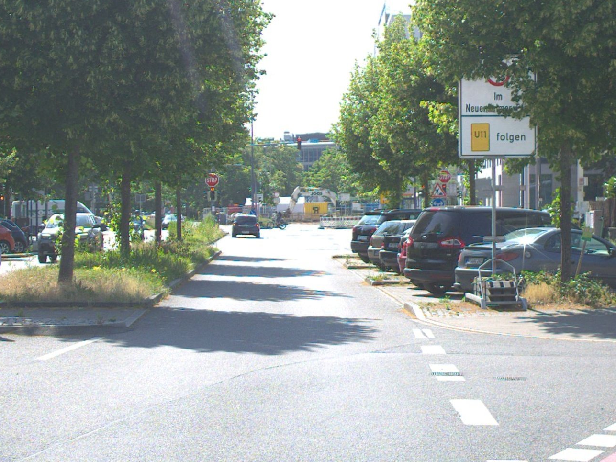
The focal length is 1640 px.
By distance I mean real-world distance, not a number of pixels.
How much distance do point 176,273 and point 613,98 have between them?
9.75 meters

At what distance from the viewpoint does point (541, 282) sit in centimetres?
2617

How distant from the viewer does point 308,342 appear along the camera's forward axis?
19277mm

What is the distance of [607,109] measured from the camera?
1012 inches

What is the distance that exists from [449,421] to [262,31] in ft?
49.0

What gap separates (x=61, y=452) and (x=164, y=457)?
2.23 ft

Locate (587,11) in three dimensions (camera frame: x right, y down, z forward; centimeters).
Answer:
(414, -324, 2437)

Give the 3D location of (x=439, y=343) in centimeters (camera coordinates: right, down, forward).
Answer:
(157, 134, 1962)

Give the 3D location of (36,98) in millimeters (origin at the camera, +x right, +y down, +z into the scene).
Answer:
(-4184, -2025, 25266)

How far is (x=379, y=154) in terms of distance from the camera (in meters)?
59.2

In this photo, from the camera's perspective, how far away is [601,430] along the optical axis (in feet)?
37.4

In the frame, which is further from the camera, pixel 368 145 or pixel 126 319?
pixel 368 145

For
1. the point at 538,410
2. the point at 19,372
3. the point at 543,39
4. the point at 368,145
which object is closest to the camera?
the point at 538,410

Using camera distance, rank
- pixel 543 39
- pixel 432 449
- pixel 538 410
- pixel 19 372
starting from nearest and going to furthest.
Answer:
pixel 432 449 < pixel 538 410 < pixel 19 372 < pixel 543 39

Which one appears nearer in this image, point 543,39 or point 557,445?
point 557,445

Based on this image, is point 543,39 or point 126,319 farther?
point 543,39

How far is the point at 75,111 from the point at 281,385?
12.5 meters

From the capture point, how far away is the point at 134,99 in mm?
24994

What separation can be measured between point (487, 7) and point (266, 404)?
44.8 feet

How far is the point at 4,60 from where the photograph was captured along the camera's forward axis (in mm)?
24766

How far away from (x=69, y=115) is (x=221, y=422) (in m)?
14.5

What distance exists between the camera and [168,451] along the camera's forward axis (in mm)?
10146

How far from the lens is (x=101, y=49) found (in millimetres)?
24186
